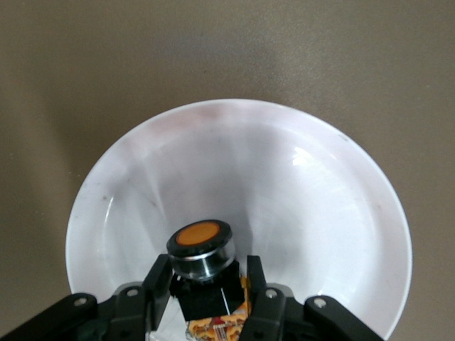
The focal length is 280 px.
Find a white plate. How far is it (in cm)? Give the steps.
Pixel: (307, 202)
Edges: (81, 188), (408, 231)
Size in the image = √((408 − 81)² + (231 − 188)²) = 330 px
Physical size ≈ 16.9 cm
Distance = focal length × physical size / size in the image = 280 × 16.9 / 330 = 14.3 cm
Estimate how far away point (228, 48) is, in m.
0.141
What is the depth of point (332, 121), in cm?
14.6
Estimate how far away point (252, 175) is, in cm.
14.6
